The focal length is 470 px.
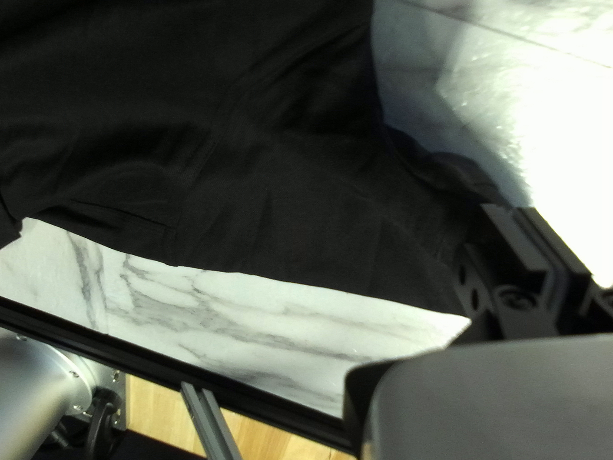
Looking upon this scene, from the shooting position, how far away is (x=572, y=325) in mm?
111

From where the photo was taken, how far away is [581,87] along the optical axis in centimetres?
20.5

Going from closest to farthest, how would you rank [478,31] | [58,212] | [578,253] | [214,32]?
[478,31] → [214,32] → [578,253] → [58,212]

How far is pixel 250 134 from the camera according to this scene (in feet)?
0.82

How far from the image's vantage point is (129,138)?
265 mm

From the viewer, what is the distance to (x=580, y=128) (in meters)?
0.21

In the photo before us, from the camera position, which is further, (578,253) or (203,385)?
(203,385)

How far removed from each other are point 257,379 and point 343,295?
0.416 feet

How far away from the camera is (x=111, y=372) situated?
43.0cm

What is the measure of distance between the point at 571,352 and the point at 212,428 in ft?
1.13

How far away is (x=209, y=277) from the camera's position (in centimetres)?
32.9

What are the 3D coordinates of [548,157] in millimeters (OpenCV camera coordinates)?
(117, -35, 226)

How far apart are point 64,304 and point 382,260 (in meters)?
0.27

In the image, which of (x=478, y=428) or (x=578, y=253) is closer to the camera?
(x=478, y=428)

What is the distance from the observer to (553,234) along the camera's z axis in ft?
0.42

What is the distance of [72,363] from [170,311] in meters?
0.15

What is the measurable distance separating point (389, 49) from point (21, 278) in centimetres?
34.0

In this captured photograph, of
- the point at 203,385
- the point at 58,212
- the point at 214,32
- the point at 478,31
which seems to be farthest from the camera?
the point at 203,385

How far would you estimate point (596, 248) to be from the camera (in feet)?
0.81

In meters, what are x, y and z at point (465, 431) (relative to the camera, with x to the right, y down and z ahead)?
(0.022, 0.028, 0.064)

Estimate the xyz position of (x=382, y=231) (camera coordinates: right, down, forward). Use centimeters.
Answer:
(4.3, 0.1, 26.3)

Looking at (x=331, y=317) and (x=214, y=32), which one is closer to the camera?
(x=214, y=32)

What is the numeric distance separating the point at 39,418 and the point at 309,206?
0.33m
